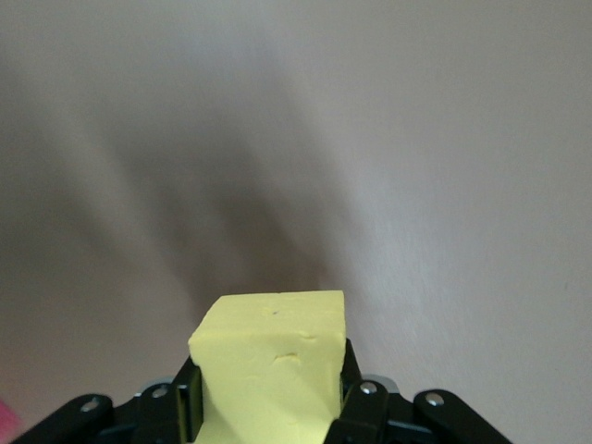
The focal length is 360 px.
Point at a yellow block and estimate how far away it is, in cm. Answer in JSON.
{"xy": [268, 351], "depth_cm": 13.2}
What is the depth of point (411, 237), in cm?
21.4
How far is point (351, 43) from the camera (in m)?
0.21
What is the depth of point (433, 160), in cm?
21.2
